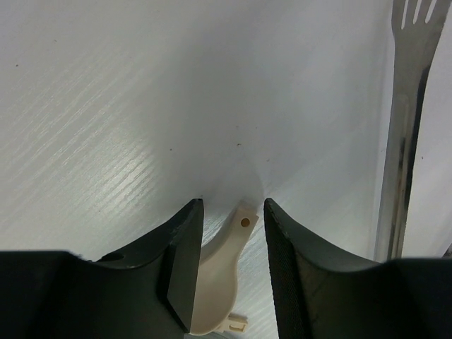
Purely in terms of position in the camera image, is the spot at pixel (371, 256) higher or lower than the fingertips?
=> lower
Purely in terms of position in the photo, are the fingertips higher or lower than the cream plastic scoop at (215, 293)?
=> higher
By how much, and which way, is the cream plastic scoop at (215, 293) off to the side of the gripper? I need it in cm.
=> 0.9 left
